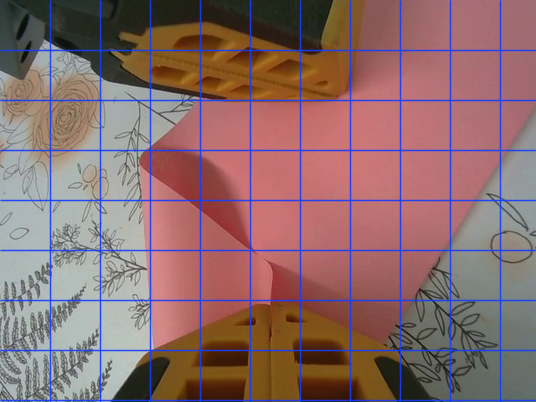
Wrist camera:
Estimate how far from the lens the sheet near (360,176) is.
0.096 meters.
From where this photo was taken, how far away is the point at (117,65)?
0.074 meters.
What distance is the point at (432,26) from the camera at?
0.097 meters.
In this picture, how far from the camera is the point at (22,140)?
0.164 meters.
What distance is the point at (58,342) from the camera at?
0.126 meters.
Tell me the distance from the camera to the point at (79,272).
0.130 meters.
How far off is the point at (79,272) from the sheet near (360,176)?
0.114 meters.
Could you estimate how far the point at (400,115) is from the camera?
0.095 meters.
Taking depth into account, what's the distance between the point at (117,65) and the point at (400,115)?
0.076 meters.
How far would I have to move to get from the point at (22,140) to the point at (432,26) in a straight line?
0.186 meters.
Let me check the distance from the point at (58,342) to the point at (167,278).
0.058 meters.
